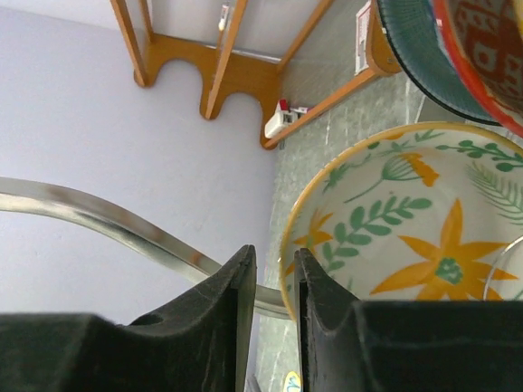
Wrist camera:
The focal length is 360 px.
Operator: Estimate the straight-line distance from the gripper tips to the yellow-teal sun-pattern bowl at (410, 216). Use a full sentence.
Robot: The distance from the fingertips to the yellow-teal sun-pattern bowl at (410, 216) is 7.4 cm.
